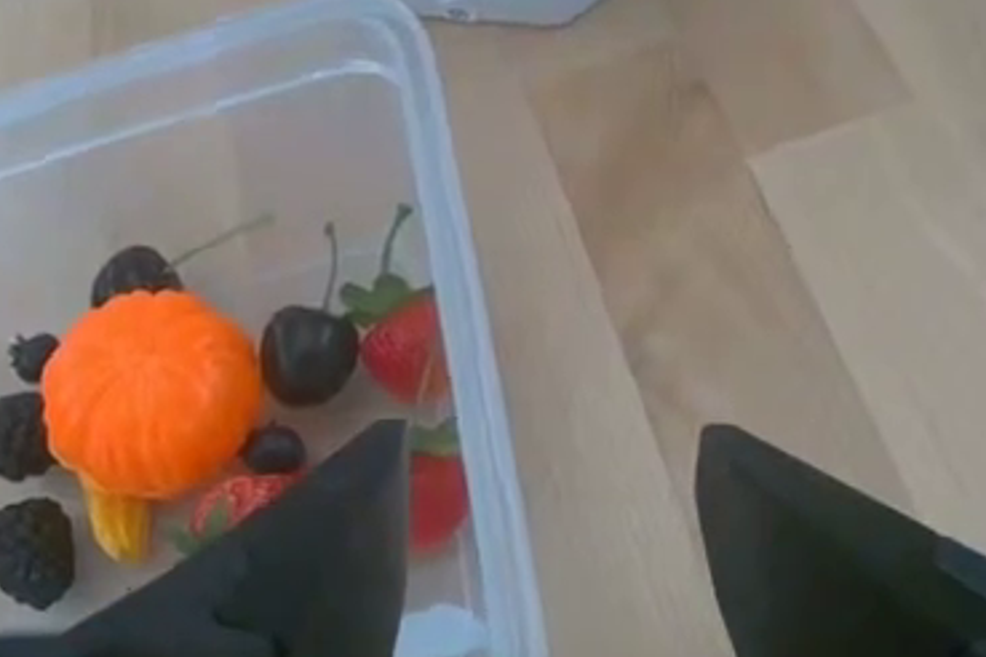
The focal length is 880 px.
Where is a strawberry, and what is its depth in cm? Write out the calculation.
Position in the image: (434, 463)
Edge pixels: (439, 425), (439, 548)
Size in the image = 548 - 425 = 123 px
Real size ≈ 2.7 cm
Distance = focal length * real size / size in the image = 880 * 2.7 / 123 = 19.3 cm
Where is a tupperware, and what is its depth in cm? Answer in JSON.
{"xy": [268, 116], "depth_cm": 20.8}
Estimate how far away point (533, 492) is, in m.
0.21
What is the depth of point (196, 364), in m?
0.20
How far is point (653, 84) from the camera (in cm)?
24.7
